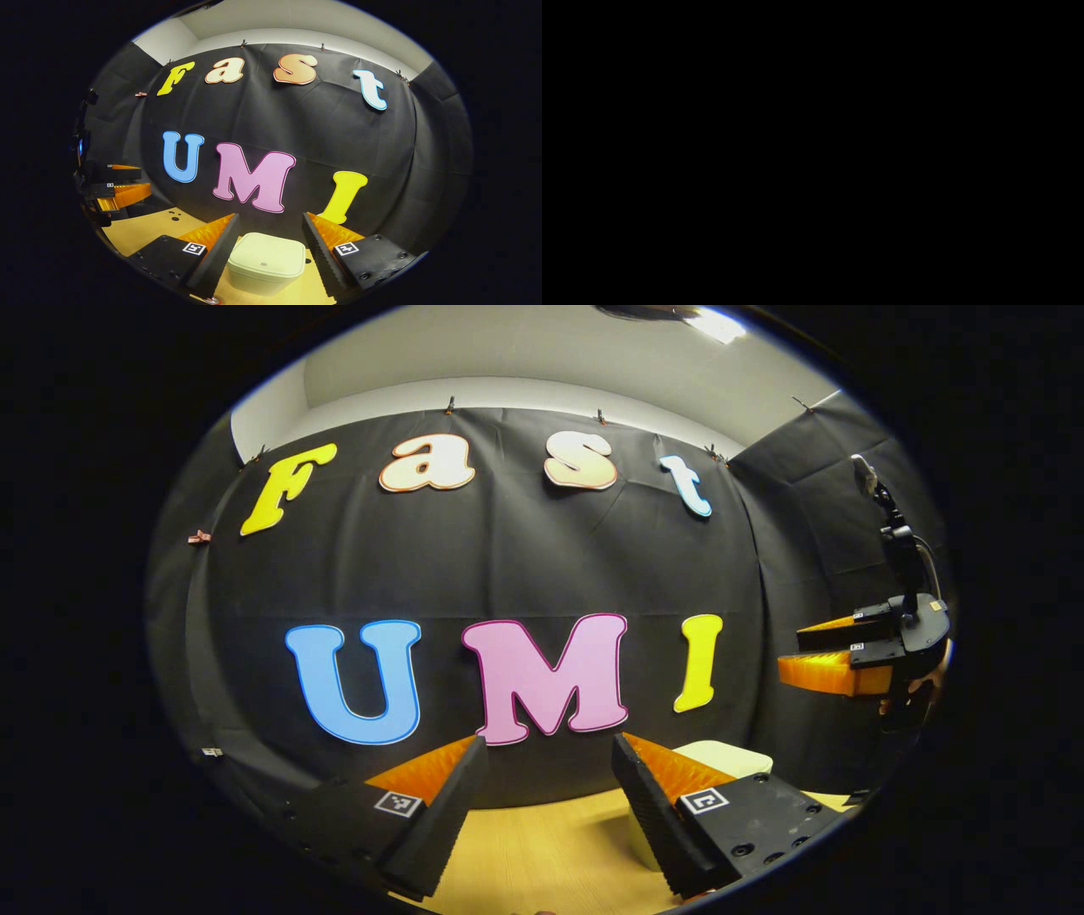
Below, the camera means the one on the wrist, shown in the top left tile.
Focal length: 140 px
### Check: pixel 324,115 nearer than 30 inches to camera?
Yes

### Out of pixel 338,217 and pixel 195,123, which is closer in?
pixel 338,217

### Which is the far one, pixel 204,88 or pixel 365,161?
pixel 204,88

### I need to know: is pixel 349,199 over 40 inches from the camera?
No

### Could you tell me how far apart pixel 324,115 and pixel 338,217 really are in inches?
19.0

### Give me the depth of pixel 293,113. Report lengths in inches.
20.2

